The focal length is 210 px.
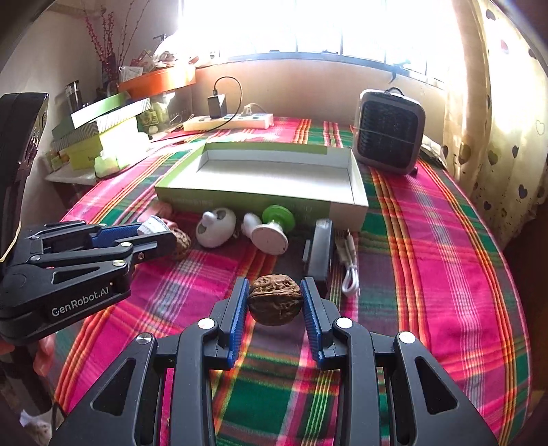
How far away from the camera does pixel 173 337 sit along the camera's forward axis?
73 mm

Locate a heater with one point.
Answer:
(389, 132)

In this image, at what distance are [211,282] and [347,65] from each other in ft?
2.188

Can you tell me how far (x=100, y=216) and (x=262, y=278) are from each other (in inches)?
11.87

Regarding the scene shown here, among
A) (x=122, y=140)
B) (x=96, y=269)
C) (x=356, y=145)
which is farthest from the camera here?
(x=122, y=140)

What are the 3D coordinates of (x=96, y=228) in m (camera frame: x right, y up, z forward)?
(-0.136, 0.001, 0.121)

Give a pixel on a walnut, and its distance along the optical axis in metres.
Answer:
[275,299], 0.103 metres

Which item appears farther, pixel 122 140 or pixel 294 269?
pixel 122 140

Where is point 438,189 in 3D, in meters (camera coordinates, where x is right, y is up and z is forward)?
(0.292, 0.071, 0.282)

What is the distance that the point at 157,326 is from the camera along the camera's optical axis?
139mm

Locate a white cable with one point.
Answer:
(349, 271)

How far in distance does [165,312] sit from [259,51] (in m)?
0.748

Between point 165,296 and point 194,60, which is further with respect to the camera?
point 194,60

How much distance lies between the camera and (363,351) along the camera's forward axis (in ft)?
0.198

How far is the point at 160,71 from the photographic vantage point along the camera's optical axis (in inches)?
17.02

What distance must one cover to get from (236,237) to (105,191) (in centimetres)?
31.4

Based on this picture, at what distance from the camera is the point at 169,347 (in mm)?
66

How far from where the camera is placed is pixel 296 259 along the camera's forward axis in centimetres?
18.9

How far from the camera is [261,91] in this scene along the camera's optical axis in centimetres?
59.1

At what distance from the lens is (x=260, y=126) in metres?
0.480
